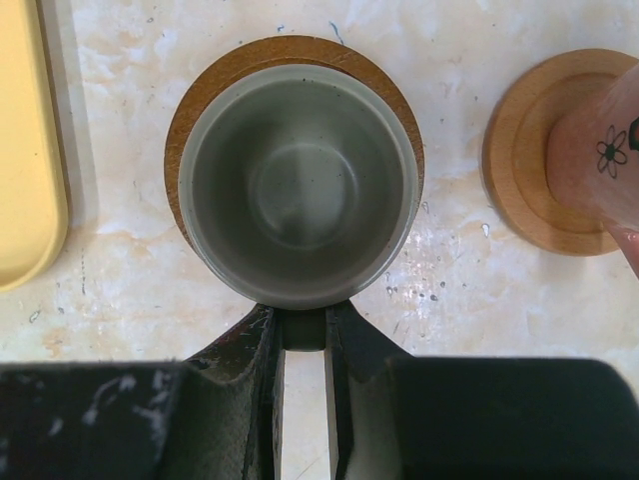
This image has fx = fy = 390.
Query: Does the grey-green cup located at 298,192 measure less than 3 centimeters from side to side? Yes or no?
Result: No.
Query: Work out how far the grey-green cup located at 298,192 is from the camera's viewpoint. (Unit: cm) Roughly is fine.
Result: The depth is 14 centimeters.
